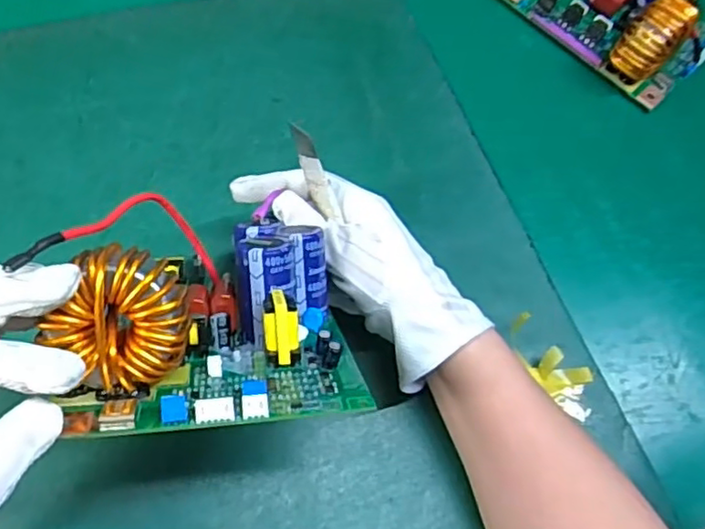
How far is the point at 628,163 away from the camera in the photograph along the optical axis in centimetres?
52.9

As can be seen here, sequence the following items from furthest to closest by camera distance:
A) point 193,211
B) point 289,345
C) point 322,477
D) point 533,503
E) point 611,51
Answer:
1. point 611,51
2. point 193,211
3. point 322,477
4. point 533,503
5. point 289,345

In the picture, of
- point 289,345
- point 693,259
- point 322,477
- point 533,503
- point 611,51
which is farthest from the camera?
point 611,51

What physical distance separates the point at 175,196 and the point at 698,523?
0.399m

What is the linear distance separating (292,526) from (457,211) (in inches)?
9.93

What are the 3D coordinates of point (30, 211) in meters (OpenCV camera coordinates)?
(-0.232, -0.039, 0.425)

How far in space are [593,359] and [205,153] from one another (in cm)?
31.4

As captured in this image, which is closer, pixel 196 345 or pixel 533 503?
pixel 196 345

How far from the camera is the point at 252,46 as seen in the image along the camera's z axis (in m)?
0.514

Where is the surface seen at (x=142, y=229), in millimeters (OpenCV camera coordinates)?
(-150, -26, 431)

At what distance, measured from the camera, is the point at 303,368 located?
0.967ft

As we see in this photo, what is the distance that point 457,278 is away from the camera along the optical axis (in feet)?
1.546

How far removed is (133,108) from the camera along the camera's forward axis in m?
0.474

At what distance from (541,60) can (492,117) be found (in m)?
0.072

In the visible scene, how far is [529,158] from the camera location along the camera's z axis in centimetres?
51.6

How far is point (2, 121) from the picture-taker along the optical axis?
0.451m

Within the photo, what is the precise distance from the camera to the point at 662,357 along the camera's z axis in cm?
46.2

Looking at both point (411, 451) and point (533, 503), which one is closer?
point (533, 503)

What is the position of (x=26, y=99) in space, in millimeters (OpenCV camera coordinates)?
(-258, -131, 462)

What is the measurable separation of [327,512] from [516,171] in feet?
0.956

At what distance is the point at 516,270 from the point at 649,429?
0.131 m

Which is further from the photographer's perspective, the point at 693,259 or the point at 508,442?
the point at 693,259

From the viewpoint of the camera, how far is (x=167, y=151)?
0.464 meters
